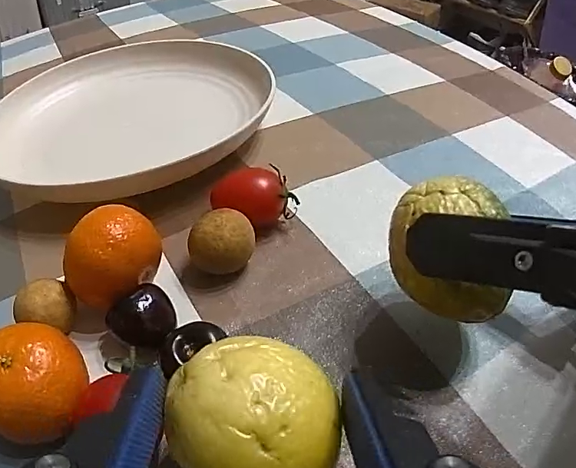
### Is the yellow citrus fruit located at 253,422 less than 0.05 meters from the camera?
a) Yes
b) No
b) No

### Estimate the real-world distance between the yellow citrus fruit located at 253,422 and the cream plate located at 81,184.
a) 0.064 meters
b) 0.041 meters
c) 0.099 meters
d) 0.154 meters
d) 0.154 meters

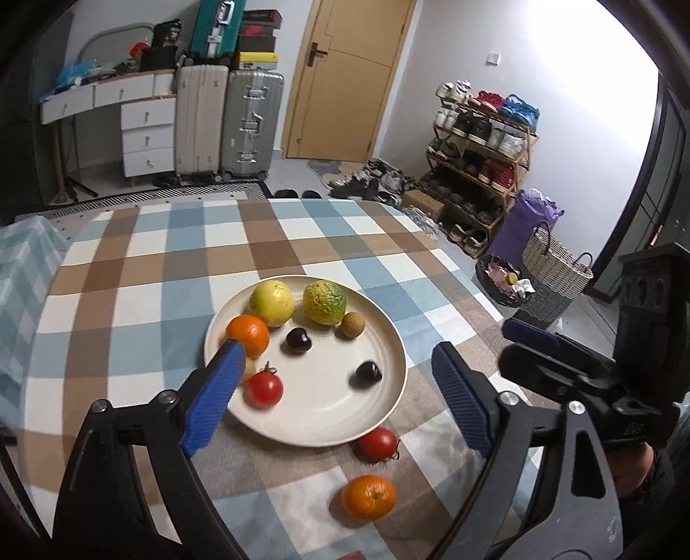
### Is the cream plate located at 390,328 less than 0.5 meters from the camera?
a) No
b) Yes
b) Yes

### Estimate the real-world distance between the point at 374,289 and the tomato located at 377,444.
a) 0.225 meters
b) 0.111 meters
a) 0.225 meters

